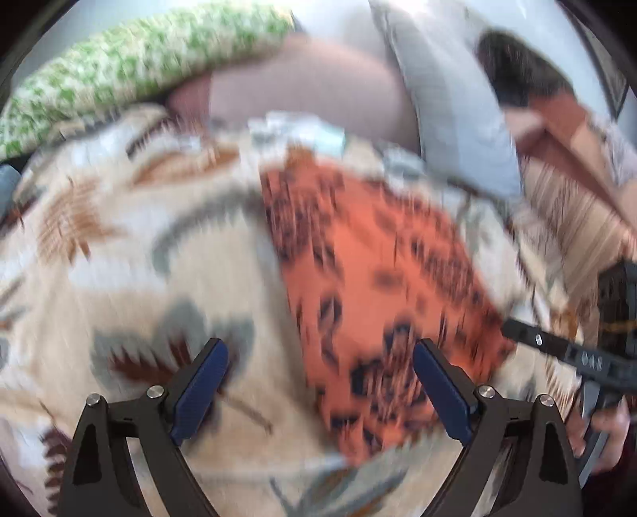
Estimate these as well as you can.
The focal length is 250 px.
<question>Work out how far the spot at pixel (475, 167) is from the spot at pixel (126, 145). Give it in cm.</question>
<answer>I'd say 62.5 centimeters.</answer>
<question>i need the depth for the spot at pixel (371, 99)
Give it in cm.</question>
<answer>That's 39.5 centimeters.</answer>
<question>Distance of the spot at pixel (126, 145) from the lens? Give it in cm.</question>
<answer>I'd estimate 25.2 centimeters.</answer>
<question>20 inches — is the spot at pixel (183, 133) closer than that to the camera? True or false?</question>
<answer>true</answer>
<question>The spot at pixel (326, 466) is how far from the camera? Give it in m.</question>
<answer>0.137 meters, roughly.</answer>
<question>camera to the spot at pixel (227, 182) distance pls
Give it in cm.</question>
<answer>Its depth is about 27.3 centimeters.</answer>
